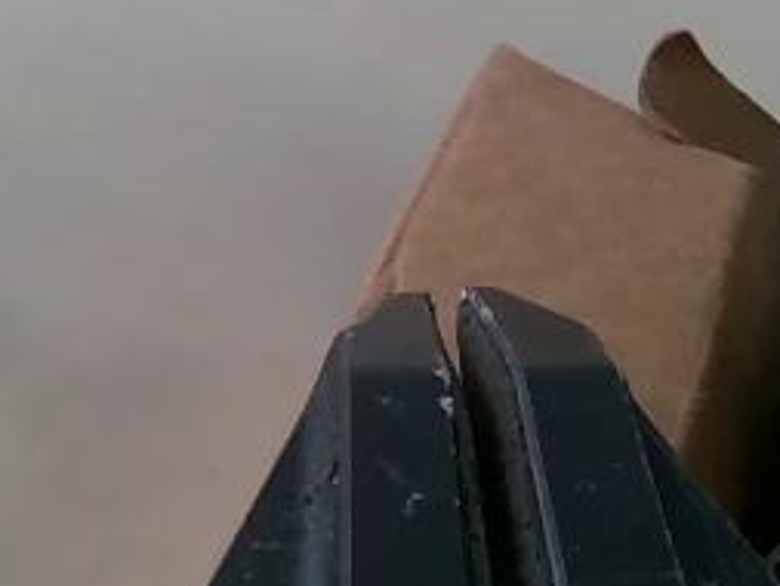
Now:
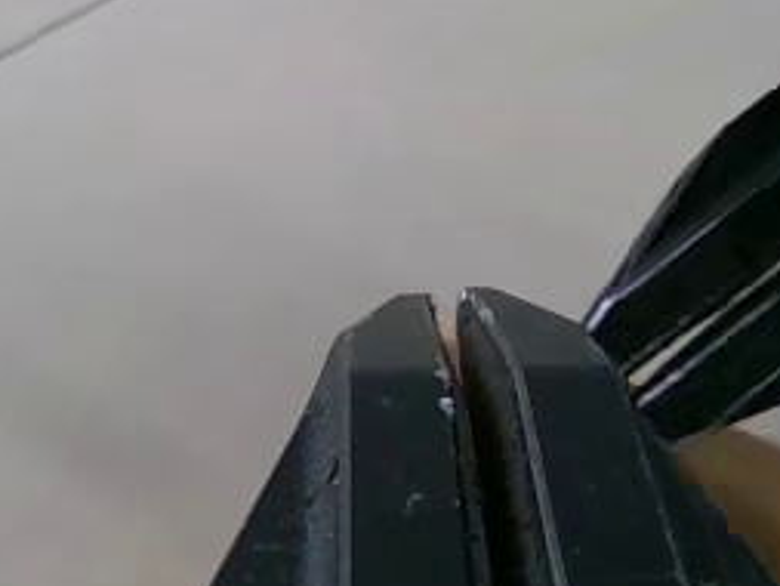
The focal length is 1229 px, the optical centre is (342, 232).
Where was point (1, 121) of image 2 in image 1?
out of view
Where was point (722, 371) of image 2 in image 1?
moved
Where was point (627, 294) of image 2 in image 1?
moved
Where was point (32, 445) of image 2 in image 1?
[38, 161]
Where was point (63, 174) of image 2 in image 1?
out of view
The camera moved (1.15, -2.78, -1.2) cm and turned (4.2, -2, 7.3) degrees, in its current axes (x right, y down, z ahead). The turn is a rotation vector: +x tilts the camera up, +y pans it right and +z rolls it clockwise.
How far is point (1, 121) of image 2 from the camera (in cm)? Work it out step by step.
Same point in image 1: out of view, so can't triangulate
Estimated depth: about 27.3 cm
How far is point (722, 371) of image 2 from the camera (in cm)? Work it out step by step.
Same point in image 1: it moved, so can't triangulate
Estimated depth: about 13.4 cm
